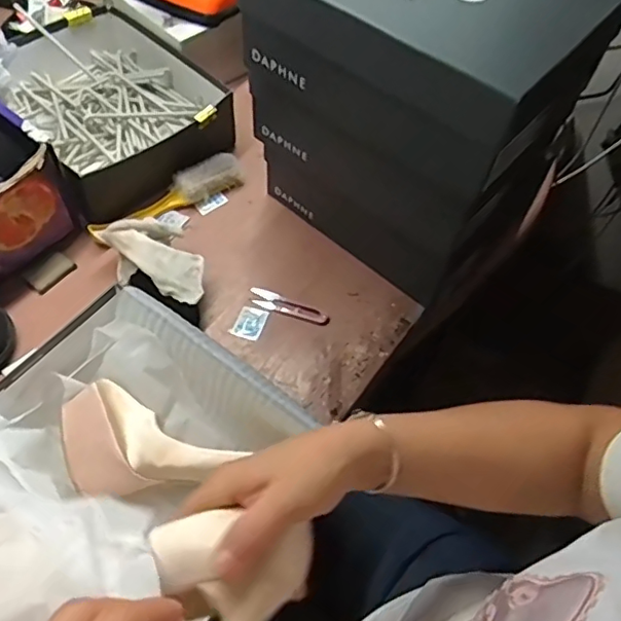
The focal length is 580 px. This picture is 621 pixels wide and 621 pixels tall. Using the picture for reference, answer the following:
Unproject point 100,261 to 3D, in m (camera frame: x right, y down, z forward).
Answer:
(-0.271, -0.063, 0.752)

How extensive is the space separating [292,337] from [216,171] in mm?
269

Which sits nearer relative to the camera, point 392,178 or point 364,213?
point 392,178

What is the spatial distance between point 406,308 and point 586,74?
332mm

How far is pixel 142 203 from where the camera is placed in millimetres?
801

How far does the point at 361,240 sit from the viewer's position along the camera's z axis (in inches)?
28.98

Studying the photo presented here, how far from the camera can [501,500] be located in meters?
0.42

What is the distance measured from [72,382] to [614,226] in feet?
2.86

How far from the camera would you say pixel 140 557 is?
32.5cm

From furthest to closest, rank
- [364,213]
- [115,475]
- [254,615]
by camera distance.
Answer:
[364,213], [115,475], [254,615]

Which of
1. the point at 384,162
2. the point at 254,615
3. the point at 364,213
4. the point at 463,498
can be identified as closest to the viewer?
the point at 254,615

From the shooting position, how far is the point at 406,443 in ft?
1.31

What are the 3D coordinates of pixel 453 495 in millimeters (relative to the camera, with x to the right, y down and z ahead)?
(103, 133, 419)

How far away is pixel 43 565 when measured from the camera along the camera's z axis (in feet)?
1.01

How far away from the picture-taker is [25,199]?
2.232 feet

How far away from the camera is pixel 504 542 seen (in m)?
0.58

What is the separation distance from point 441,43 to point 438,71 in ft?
0.49

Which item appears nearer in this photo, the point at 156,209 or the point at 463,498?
the point at 463,498

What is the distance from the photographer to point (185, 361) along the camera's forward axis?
23.51 inches

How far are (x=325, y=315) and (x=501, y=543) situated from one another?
322mm

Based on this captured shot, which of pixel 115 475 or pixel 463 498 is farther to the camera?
pixel 115 475

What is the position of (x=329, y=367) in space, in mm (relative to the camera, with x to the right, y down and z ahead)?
(23, 68, 698)

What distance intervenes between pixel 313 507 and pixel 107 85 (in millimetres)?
754
